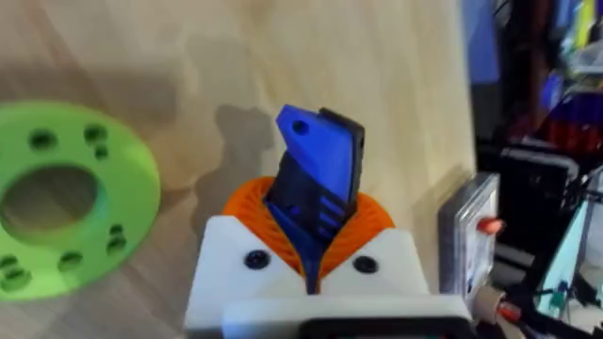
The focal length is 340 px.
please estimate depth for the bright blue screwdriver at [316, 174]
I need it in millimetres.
165 mm.
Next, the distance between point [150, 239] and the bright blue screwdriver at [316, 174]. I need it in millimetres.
104 mm.
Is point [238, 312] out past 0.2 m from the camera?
No.
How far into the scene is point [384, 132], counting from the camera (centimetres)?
34.5 cm.
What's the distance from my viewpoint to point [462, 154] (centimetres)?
49.7 cm.
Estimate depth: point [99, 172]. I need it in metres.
0.153 m.
